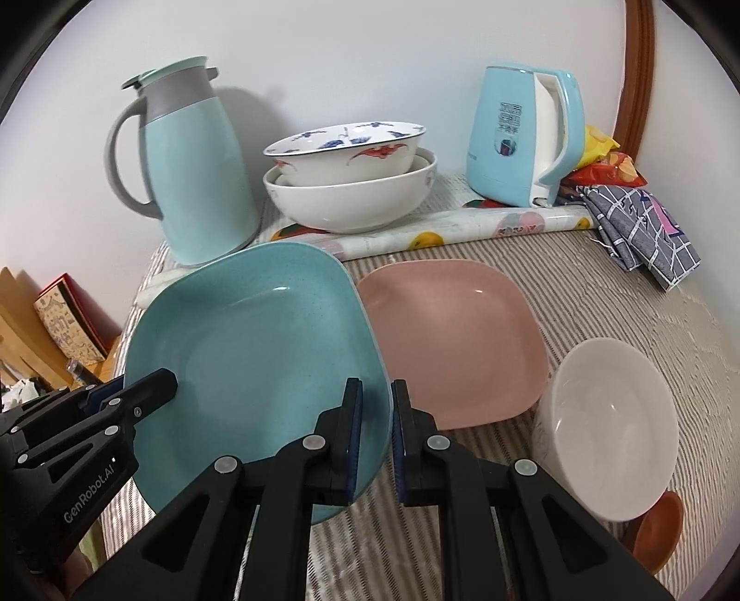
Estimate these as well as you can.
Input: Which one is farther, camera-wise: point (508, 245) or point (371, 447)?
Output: I think point (508, 245).
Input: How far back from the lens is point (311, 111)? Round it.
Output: I'd estimate 31 cm.
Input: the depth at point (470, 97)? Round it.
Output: Depth: 33 cm.
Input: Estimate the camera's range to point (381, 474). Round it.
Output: About 16 cm from the camera.
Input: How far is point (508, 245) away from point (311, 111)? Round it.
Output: I'd say 31 cm.
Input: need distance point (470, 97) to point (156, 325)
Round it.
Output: 49 cm
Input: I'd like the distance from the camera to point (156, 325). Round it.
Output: Approximately 14 cm.
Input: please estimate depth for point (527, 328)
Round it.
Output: Around 20 cm.
